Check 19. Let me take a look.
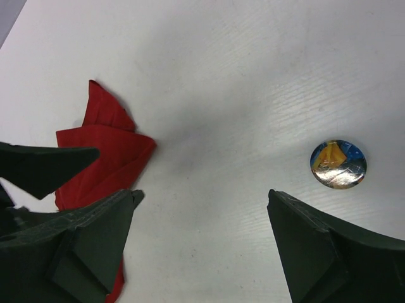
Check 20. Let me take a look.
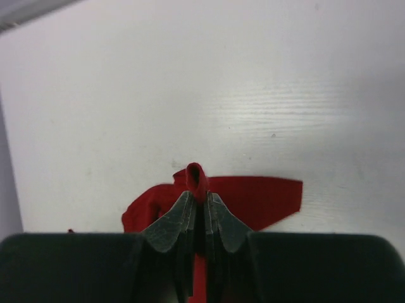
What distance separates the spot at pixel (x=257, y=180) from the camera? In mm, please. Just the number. 298
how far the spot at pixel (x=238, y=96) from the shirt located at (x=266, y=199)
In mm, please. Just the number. 126
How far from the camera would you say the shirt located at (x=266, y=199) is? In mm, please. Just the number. 293
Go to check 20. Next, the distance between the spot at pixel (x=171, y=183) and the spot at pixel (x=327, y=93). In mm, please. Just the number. 233
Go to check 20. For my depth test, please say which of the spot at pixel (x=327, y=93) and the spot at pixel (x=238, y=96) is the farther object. spot at pixel (x=238, y=96)
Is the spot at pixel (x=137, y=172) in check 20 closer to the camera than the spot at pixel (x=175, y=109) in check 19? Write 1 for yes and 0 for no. 0
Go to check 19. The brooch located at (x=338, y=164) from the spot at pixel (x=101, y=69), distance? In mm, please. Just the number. 336
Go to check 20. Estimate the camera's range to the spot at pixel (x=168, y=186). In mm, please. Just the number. 371
